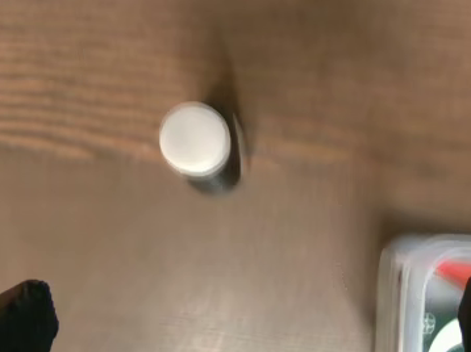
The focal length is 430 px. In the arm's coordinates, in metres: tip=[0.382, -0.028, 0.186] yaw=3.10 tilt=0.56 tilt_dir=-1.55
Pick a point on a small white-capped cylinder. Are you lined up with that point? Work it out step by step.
Small white-capped cylinder: at (200, 142)
Spot straight below the gripper: (255, 230)
Offset right in the picture ≈ -0.023 m
Offset up in the picture ≈ 0.045 m
Picture right, in the arm's axes = (cos(yaw), sin(yaw)) = (cos(3.10), sin(3.10)) = (-0.999, 0.042)
Picture up, in the arm's axes = (-sin(yaw), cos(yaw)) = (-0.042, -0.999)
Move = offset right × picture right + offset up × picture up = -0.023 × (-0.999, 0.042) + 0.045 × (-0.042, -0.999) = (0.021, -0.046) m
Target = tip + move = (0.382, -0.028) + (0.021, -0.046) = (0.403, -0.074) m
Length of the move = √(0.021² + (-0.046)²) = 0.051 m
Lined up (within 0.02 m)? 0.051 ≥ 0.02, so no
